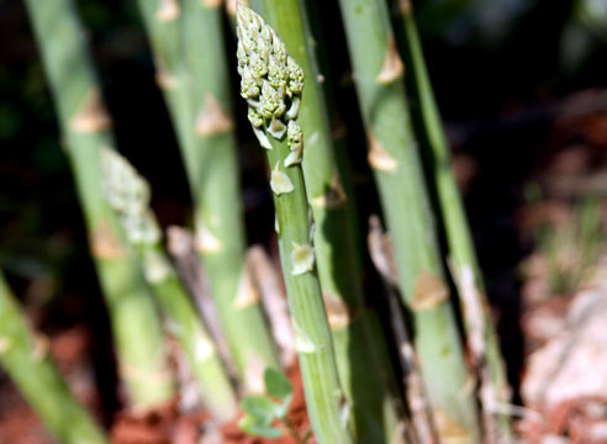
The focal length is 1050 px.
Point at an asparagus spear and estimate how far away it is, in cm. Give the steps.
Location: (165, 281)
Opposite edges: (104, 148), (230, 419)
Size in pixels = sqrt((230 - 104)^2 + (419 - 148)^2) = 299 px
Real size: about 13.2 cm
Distance from the camera = focal length * real size / size in pixels = 1050 * 13.2 / 299 = 46.4 cm
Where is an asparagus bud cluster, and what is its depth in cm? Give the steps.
Location: (269, 84)
Opposite edges: (247, 8), (291, 165)
Size in pixels = sqrt((291 - 247)^2 + (165 - 8)^2) = 163 px
Real size: about 4.9 cm
Distance from the camera = focal length * real size / size in pixels = 1050 * 4.9 / 163 = 31.6 cm
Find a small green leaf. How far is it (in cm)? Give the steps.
Location: (258, 428)
Opposite edges: (238, 422), (281, 434)
Size in pixels = sqrt((281 - 238)^2 + (434 - 422)^2) = 45 px
Real size: about 1.6 cm
Distance from the camera = focal length * real size / size in pixels = 1050 * 1.6 / 45 = 37.3 cm
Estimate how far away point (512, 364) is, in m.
0.51
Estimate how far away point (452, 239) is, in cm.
43.5
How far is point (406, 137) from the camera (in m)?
0.39
